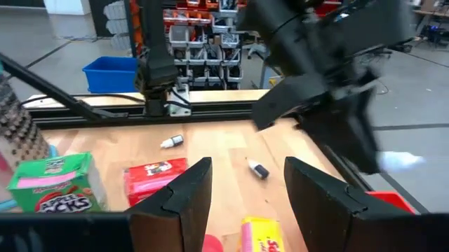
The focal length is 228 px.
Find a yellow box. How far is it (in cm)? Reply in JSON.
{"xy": [256, 234], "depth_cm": 19.4}
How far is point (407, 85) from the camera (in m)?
3.121
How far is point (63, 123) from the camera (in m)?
0.508
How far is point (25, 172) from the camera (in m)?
0.248
